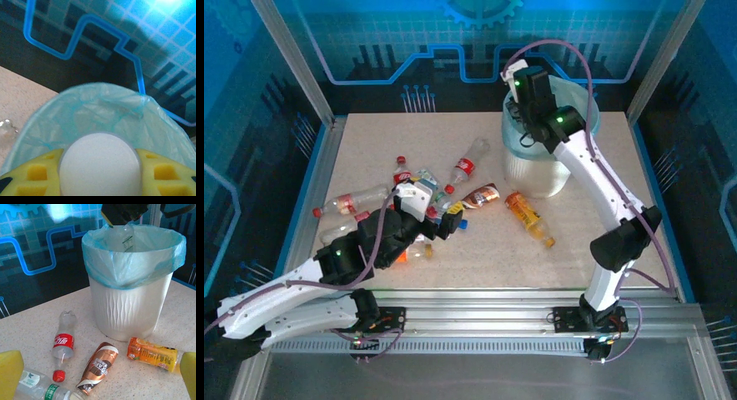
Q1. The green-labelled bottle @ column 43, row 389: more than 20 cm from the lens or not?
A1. Yes

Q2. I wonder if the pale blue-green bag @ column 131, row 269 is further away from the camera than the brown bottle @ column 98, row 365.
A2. No

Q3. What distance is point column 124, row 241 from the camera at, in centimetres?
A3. Approximately 53.1 cm

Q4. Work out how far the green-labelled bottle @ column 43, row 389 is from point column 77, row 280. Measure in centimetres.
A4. Approximately 49.7 cm

